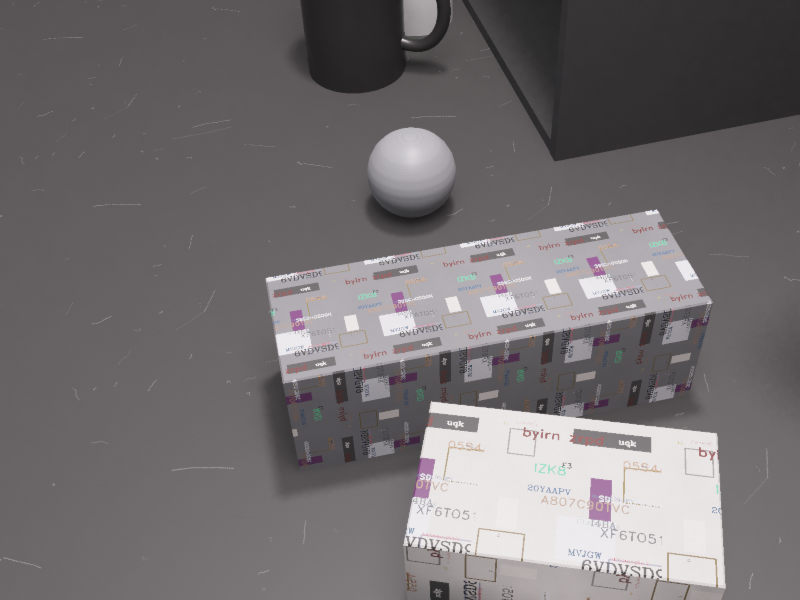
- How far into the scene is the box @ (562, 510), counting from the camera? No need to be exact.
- Estimated at 42 centimeters.
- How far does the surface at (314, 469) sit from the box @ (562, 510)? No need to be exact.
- Looks like 15 centimeters.
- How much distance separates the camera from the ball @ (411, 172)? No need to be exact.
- Roughly 61 centimeters.
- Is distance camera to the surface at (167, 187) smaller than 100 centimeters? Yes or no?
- yes
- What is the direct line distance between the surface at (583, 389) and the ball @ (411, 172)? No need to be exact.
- About 18 centimeters.
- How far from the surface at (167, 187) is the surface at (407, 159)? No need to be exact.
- The distance is about 18 centimeters.
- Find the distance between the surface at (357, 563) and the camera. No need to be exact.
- 48 centimeters or so.
